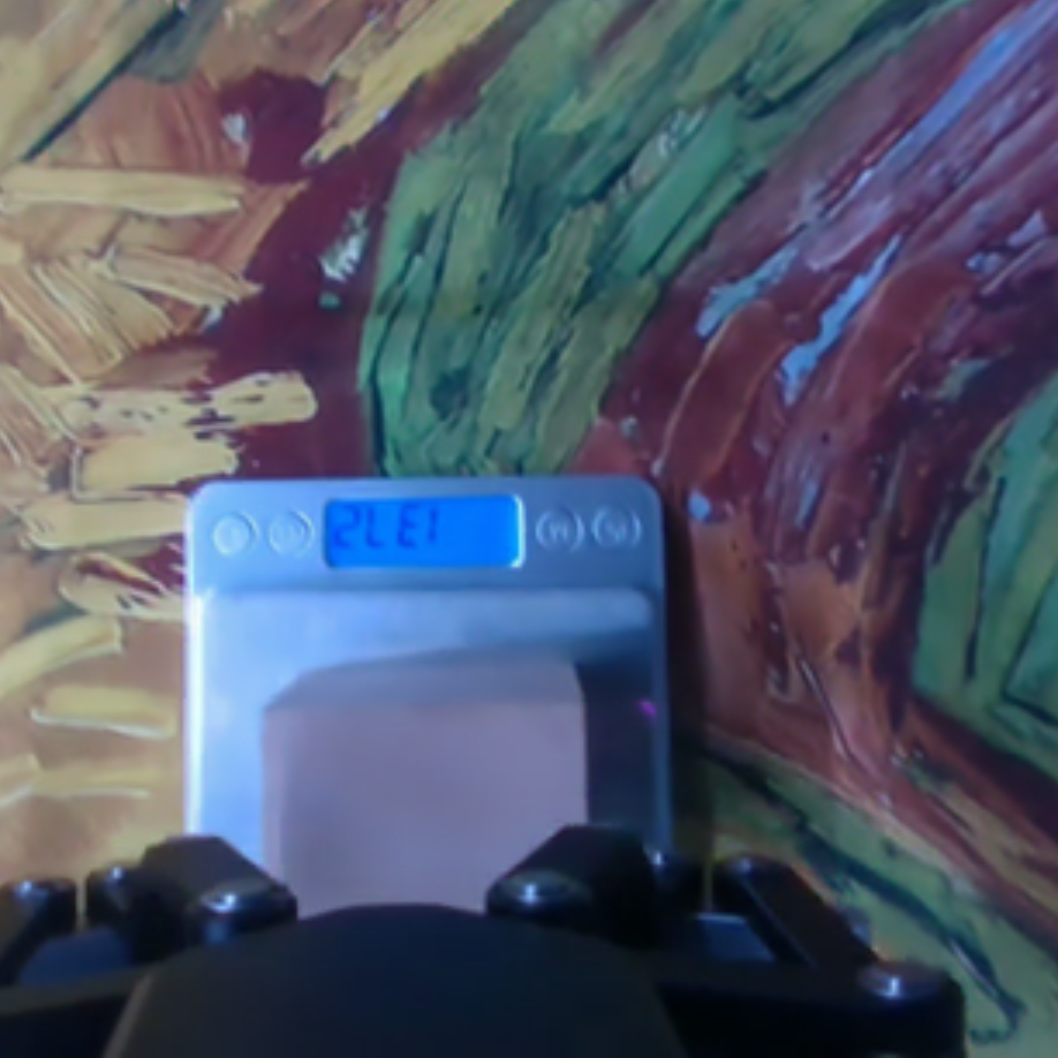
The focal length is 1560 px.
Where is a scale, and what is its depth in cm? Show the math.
Position in the image: (427, 658)
Opposite edges: (187, 697), (664, 691)
Size in pixels = √((664 − 187)² + (697 − 691)²) = 477 px
True size ≈ 10.2 cm
Depth = focal length × true size / size in pixels = 1560 × 10.2 / 477 = 33.4 cm
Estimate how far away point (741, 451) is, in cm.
34.4
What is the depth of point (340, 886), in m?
0.271
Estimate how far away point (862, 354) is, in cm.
34.3
